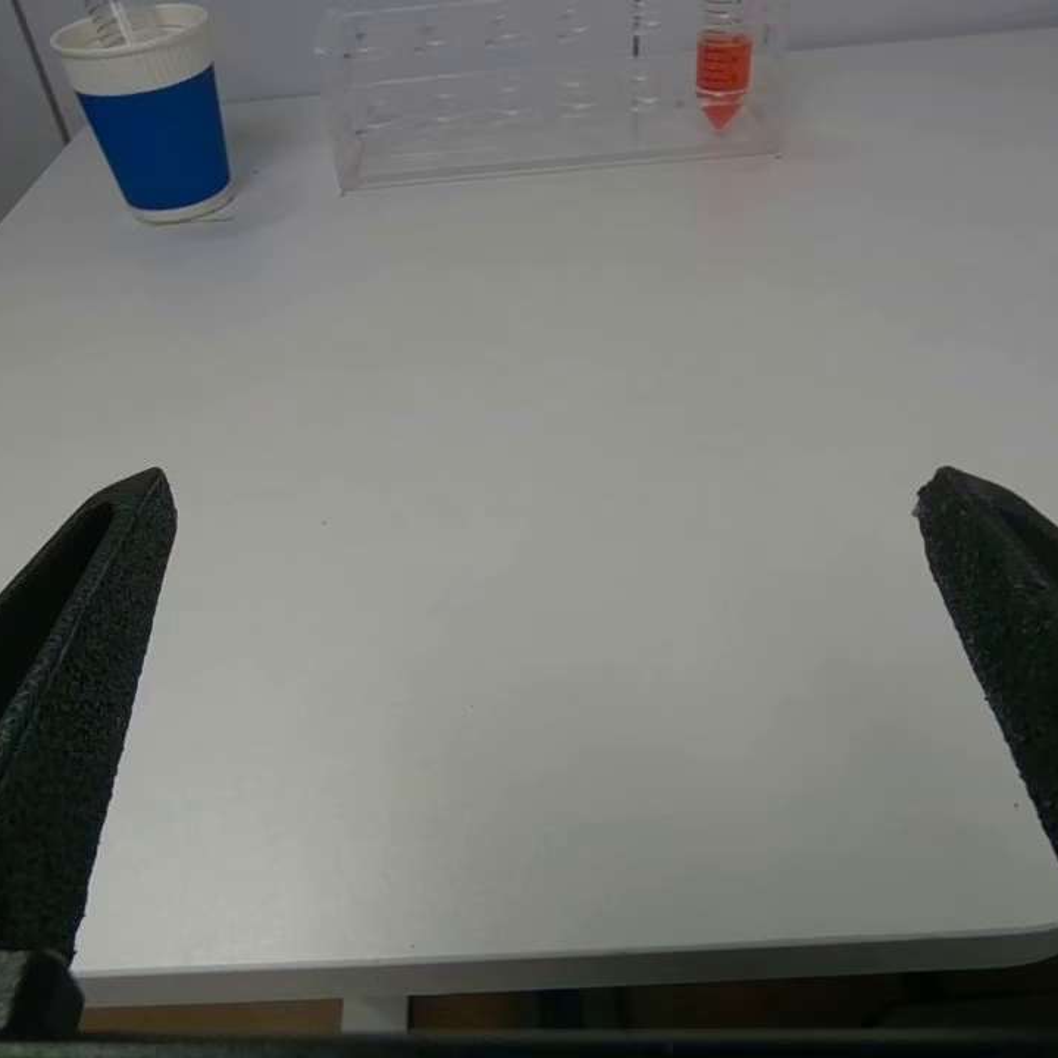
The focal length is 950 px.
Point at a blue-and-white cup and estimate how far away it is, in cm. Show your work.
Position in the image: (141, 83)
Opposite edges: (93, 128), (217, 102)
Apparent size = √((217 − 93)² + (128 − 102)²) = 127 px
Actual size ≈ 6.4 cm
Depth = focal length × actual size / apparent size = 950 × 6.4 / 127 = 47.9 cm
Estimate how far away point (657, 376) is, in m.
0.365
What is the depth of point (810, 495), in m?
0.306
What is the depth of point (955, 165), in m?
0.483
